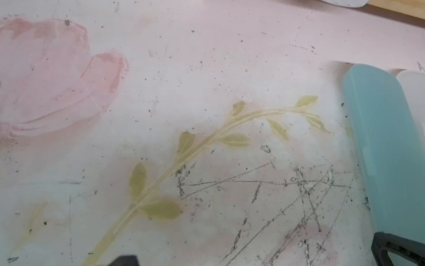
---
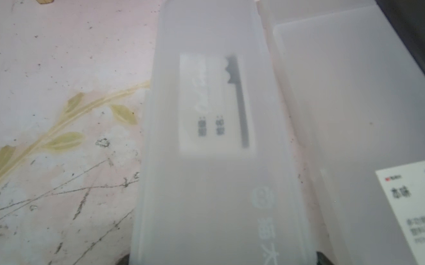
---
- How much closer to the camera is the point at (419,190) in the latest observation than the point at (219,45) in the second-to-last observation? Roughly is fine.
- 9 inches.
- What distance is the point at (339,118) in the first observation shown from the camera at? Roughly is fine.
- Roughly 12 inches.
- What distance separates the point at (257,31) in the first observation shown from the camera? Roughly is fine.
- Roughly 13 inches.
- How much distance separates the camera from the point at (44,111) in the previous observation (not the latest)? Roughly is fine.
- Roughly 11 inches.
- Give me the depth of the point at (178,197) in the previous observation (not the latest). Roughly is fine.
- Roughly 10 inches.
